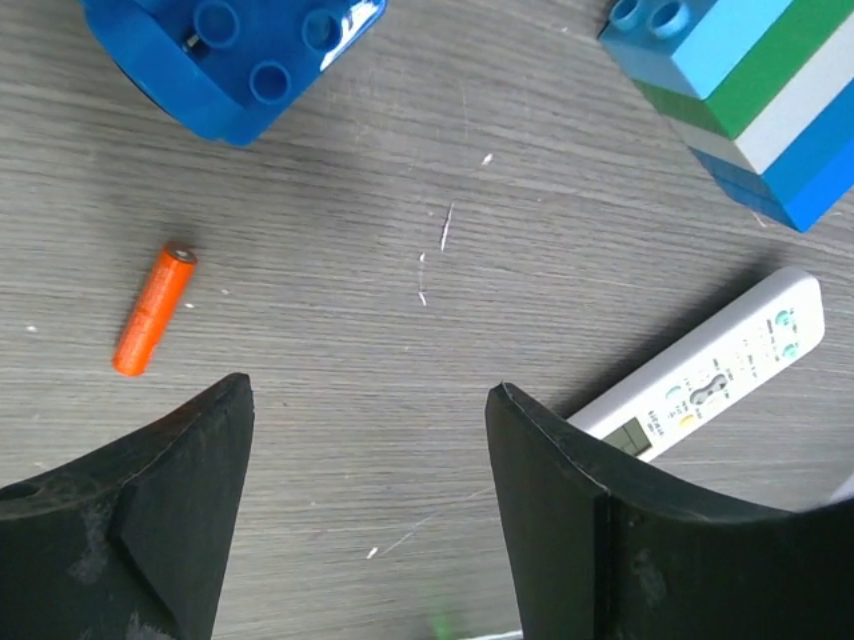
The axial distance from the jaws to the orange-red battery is 1.1 inches.
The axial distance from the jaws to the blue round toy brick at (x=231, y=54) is 1.7 inches.
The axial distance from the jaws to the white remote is 2.2 inches.
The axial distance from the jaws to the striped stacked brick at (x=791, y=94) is 2.8 inches.
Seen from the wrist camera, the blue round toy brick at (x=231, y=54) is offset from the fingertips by 1.2 inches to the left.
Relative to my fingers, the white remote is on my right.
